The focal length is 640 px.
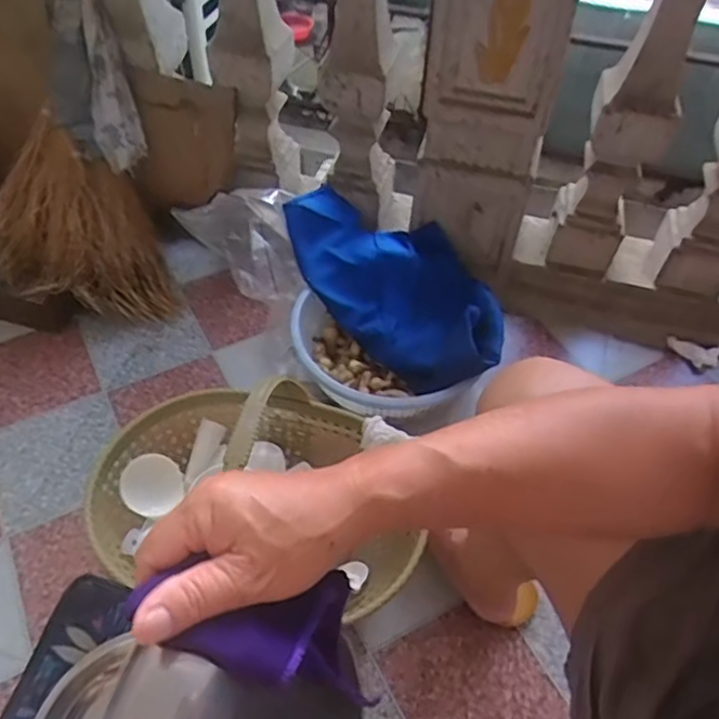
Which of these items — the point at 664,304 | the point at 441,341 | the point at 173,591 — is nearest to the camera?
the point at 173,591

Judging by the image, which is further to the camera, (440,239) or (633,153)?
(440,239)

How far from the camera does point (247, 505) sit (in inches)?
13.05

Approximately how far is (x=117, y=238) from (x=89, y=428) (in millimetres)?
338

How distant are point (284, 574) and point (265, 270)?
33.63 inches

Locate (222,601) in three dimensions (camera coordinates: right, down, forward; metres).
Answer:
(-0.068, 0.120, 0.318)

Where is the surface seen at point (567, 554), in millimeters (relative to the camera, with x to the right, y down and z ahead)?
(141, 132, 435)

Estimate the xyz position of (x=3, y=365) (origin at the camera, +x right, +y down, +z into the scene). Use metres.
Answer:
(-0.607, 0.010, 1.096)

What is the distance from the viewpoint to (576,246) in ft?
3.611

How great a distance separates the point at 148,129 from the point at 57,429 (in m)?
0.566

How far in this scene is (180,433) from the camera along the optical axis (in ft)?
2.995

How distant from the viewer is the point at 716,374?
1086mm

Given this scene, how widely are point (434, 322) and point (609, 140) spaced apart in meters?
0.371

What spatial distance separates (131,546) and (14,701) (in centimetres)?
23.1

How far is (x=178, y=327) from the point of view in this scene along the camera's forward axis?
1161 mm

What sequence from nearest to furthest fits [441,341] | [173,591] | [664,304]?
[173,591] → [441,341] → [664,304]

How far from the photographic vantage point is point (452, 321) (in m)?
0.979

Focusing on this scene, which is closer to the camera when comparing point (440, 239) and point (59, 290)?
point (59, 290)

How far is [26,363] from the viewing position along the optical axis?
108.9 cm

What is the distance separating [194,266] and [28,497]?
0.558 meters

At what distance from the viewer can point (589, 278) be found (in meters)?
1.120

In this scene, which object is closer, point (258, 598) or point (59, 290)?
point (258, 598)

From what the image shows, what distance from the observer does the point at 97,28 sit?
103.7 cm
